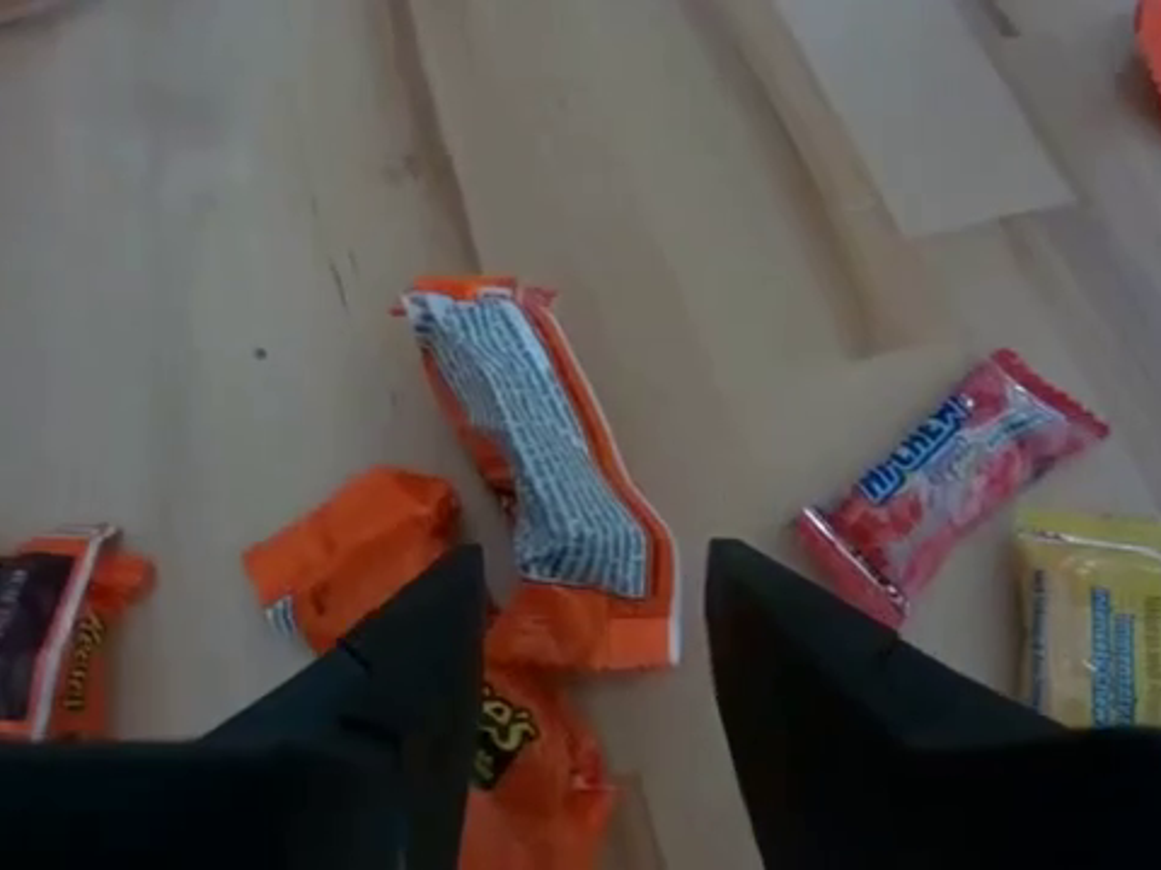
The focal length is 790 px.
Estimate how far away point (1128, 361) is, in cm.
15.9
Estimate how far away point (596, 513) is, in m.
0.128
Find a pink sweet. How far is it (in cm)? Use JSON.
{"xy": [954, 467], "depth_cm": 14.2}
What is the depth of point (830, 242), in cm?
17.3
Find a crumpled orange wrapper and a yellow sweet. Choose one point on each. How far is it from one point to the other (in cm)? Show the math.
Crumpled orange wrapper: at (347, 549), depth: about 14.2 cm
Yellow sweet: at (1094, 615), depth: about 13.0 cm
Difference across the image: about 12.7 cm
Depth difference = 14.2 - 13.0 = 1.2 cm
Straight-line distance = sqrt(difference across the image^2 + depth difference^2) = sqrt(12.7^2 + 1.2^2) = 12.8 cm
